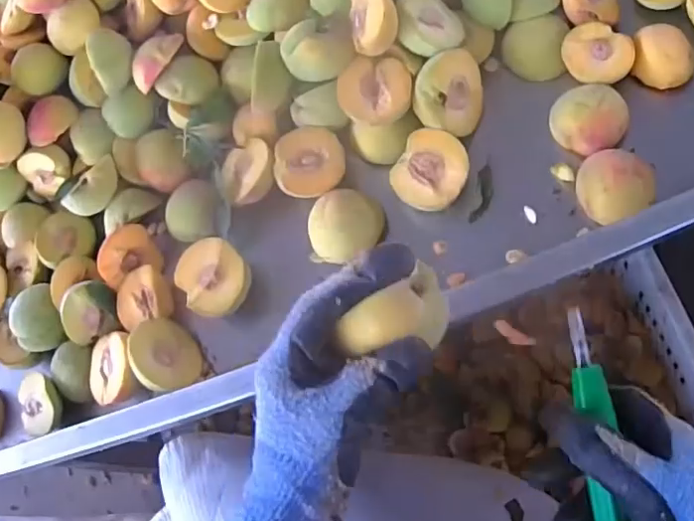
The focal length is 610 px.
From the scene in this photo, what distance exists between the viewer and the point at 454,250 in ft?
1.531

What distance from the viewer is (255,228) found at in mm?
546

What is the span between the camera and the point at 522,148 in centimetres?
47.3

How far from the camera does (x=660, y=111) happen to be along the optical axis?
1.523 feet

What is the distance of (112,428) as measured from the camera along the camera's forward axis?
460mm

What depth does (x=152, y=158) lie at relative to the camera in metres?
0.533

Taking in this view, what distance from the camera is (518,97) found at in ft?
1.607

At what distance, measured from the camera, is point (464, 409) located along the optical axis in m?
0.642
